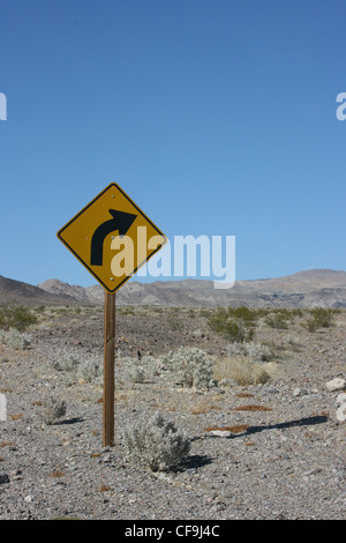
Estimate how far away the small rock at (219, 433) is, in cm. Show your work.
Opposite edges: (210, 432), (231, 434)
Actual size ≈ 33.0 cm
Size in pixels = √((231 − 210)² + (434 − 432)²) = 21 px
Focal length ≈ 540 px
Depth = focal length × actual size / size in pixels = 540 × 33.0 / 21 = 848.6 cm
